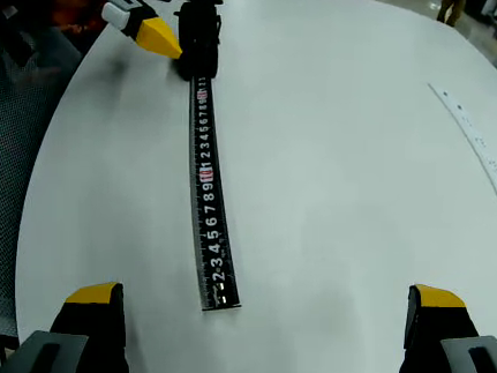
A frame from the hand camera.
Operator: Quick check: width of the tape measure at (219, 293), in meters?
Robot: 0.024
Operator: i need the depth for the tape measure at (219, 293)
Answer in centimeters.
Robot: 14.3
